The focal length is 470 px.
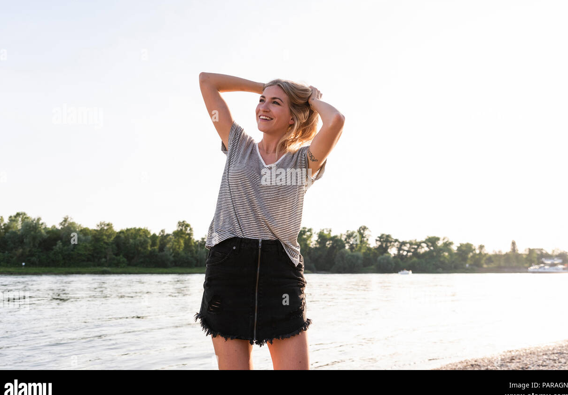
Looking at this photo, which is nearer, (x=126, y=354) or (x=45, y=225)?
(x=126, y=354)

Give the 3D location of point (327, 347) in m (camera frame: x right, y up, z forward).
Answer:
(1.17, -4.02, 12.53)

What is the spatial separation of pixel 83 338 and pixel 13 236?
186 feet

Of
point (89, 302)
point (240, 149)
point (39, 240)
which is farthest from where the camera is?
point (39, 240)

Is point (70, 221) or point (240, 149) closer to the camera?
point (240, 149)

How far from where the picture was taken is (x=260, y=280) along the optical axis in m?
2.21

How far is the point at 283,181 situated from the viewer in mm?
2321

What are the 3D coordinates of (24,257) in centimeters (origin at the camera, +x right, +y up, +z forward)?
(-3319, -768, 5991)

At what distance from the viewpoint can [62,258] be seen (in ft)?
208

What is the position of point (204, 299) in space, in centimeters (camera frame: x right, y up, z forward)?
(-40, -51, 234)

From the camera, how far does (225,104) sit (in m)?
2.70

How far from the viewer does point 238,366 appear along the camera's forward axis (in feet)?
7.21

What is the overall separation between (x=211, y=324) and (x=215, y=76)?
140 cm

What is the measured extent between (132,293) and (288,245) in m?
30.5

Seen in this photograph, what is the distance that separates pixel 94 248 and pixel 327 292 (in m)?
44.6

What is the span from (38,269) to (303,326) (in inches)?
2530

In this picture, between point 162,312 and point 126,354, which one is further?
point 162,312

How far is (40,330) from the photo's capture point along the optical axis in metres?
14.8

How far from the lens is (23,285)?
3647cm

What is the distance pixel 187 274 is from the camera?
236 feet

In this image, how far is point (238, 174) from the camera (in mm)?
2332

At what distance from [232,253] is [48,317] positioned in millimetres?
18446
